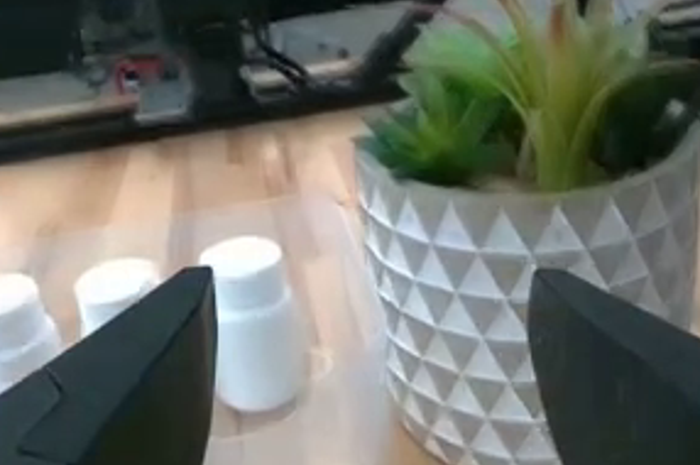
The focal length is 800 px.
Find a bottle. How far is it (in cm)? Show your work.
Position in the image: (260, 351)
Edge pixels: (246, 239), (266, 409)
Span in the image = √((266 - 246)² + (409 - 239)²) = 171 px
Actual span ≈ 8.2 cm
Depth = focal length × actual span / span in the image = 800 × 8.2 / 171 = 38.4 cm
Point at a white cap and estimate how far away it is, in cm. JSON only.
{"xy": [243, 258], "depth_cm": 35.9}
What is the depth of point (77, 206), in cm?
64.7
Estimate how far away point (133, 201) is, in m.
0.643
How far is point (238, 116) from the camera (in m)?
0.780
